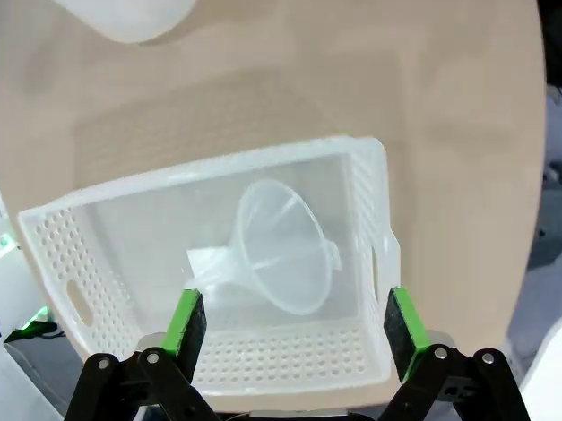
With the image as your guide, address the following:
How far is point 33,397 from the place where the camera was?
1.73m

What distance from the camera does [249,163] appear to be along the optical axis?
189mm

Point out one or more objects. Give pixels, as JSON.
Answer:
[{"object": "clear funnel", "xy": [283, 256]}]

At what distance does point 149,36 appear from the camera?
21.6cm

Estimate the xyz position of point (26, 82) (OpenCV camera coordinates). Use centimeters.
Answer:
(-25.8, -13.0, 23.7)

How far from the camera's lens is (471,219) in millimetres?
274

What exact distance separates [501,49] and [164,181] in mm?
292

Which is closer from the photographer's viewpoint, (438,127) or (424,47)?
(424,47)

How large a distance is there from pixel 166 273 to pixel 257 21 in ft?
0.82

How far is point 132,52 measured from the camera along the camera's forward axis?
22.9 cm

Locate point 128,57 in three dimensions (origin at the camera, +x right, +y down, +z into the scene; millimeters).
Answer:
(-128, -129, 231)

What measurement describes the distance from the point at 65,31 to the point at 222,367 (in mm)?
361

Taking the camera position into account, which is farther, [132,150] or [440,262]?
[440,262]

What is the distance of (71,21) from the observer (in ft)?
0.70

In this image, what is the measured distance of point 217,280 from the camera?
31.1 cm

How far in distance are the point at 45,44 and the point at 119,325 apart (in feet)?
1.01

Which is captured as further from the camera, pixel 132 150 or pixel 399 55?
pixel 132 150

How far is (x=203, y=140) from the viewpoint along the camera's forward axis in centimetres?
25.8
